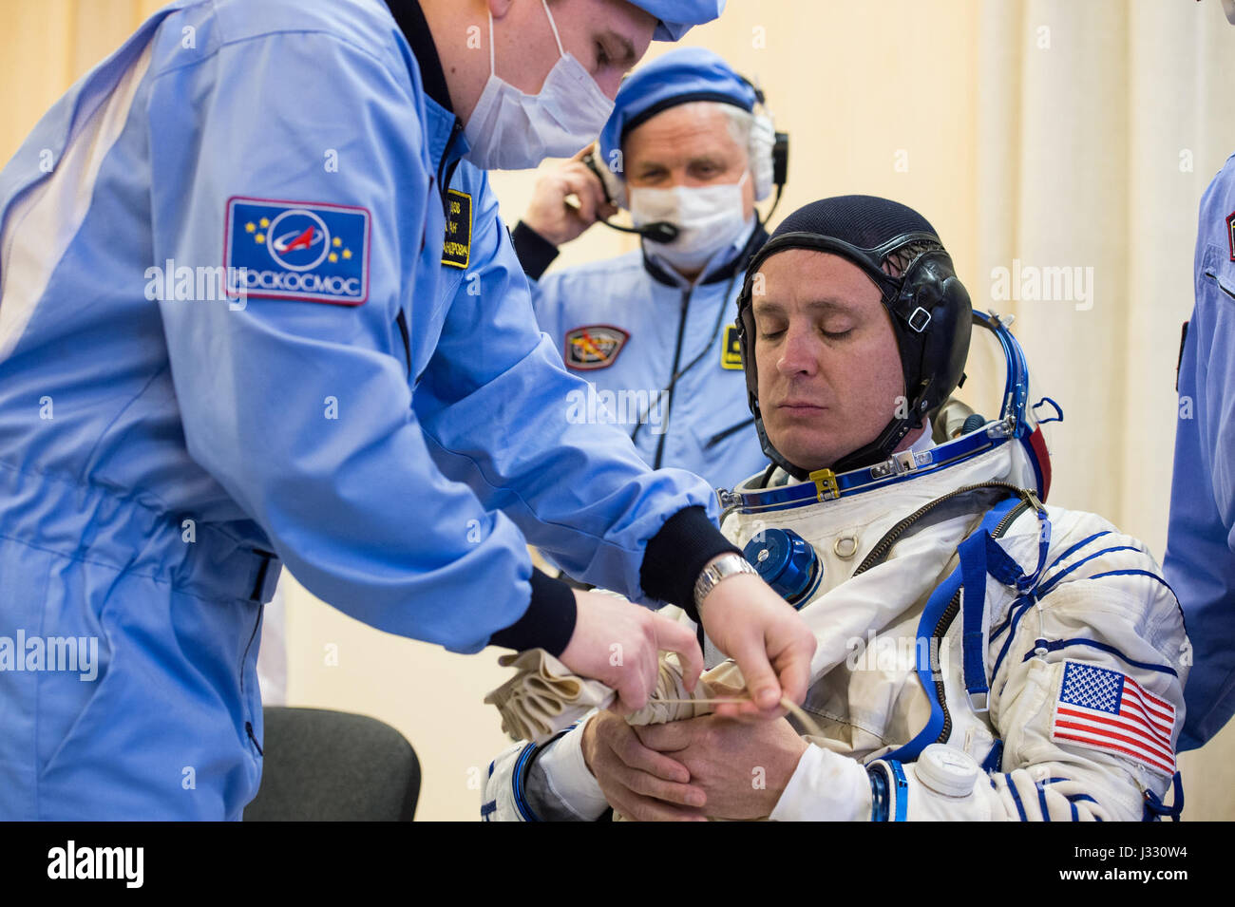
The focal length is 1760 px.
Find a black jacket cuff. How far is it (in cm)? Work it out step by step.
Pixel: (680, 557)
Edges: (659, 600), (704, 510)
Size in pixels = √((704 - 659)² + (600 - 510)²) = 101 px
Physical size ≈ 7.9 cm
Distance from the camera = focal length × physical size / size in pixels = 1760 × 7.9 / 101 = 137.7 cm
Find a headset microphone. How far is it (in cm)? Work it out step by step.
Pixel: (645, 231)
Edges: (566, 204), (677, 237)
Size in pixels = √((677 - 566)² + (237 - 204)²) = 116 px
Physical size ≈ 14.2 cm
Distance from the camera = focal length × physical size / size in pixels = 1760 × 14.2 / 116 = 215.4 cm
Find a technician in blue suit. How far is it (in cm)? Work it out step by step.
Pixel: (662, 284)
Edges: (655, 465), (674, 50)
Size in pixels = √((674 - 655)² + (465 - 50)²) = 415 px
Physical size ≈ 51.1 cm
Distance from the camera = focal length × physical size / size in pixels = 1760 × 51.1 / 415 = 216.7 cm
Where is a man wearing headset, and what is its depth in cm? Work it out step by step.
Pixel: (902, 580)
Edges: (887, 200), (906, 817)
Size in pixels = √((906 - 887)² + (817 - 200)²) = 617 px
Physical size ≈ 54.6 cm
Distance from the camera = focal length × physical size / size in pixels = 1760 × 54.6 / 617 = 155.7 cm
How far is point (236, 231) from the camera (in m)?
1.211
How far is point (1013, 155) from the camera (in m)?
2.271
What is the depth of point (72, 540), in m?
1.253
